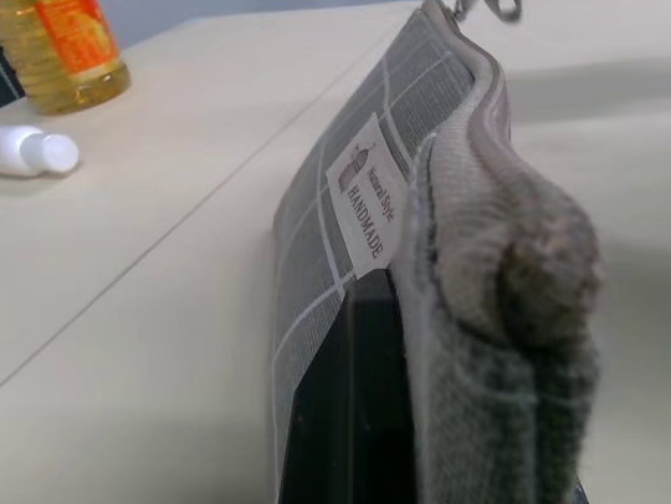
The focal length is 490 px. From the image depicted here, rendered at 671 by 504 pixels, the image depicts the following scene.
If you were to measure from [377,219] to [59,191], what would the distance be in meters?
0.305

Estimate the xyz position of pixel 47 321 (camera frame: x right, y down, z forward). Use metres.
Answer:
(-0.135, 0.033, 0.234)

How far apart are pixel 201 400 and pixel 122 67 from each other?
1.483 feet

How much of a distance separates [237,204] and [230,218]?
0.047ft

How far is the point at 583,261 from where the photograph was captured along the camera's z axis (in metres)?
0.068

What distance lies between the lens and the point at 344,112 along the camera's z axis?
0.575 ft

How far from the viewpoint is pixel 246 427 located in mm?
160

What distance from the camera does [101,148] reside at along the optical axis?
1.304 ft

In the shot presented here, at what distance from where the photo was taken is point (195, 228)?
0.901ft

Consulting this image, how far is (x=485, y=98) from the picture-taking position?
0.103 m

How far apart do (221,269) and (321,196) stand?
0.096 m

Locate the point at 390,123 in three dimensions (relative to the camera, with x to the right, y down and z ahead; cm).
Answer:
(1.6, -3.7, 13.9)

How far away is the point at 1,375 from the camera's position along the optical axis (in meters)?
0.211

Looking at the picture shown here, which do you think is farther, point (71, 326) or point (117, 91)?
point (117, 91)

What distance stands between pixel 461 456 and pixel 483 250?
2.6cm

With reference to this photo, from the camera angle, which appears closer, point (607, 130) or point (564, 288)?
point (564, 288)

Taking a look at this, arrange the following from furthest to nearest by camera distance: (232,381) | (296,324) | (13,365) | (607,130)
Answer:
(607,130)
(13,365)
(232,381)
(296,324)

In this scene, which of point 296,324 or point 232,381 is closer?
point 296,324

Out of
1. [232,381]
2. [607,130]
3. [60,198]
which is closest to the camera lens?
[232,381]

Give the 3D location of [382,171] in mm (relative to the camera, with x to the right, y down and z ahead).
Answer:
(13, -22, 135)

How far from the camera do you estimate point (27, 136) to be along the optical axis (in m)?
0.356

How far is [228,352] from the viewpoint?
19.1 centimetres

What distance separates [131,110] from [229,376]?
0.368m
